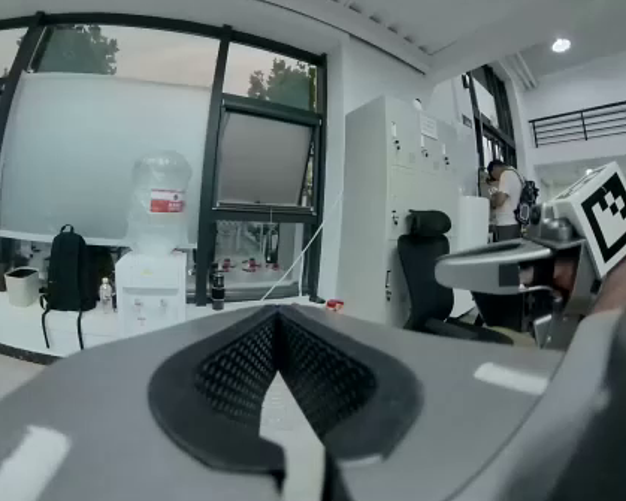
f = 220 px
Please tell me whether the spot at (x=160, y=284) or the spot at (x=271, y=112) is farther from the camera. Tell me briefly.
I'd go with the spot at (x=271, y=112).

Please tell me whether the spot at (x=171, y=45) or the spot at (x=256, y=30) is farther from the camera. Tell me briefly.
I'd go with the spot at (x=256, y=30).

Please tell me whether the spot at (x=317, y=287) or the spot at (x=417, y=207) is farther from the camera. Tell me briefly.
I'd go with the spot at (x=317, y=287).

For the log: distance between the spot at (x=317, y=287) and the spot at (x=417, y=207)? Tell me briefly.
About 103 cm.

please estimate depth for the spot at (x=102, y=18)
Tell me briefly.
Around 65 cm.

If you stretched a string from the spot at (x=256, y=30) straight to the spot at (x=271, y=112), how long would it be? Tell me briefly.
That's roughly 78 cm.

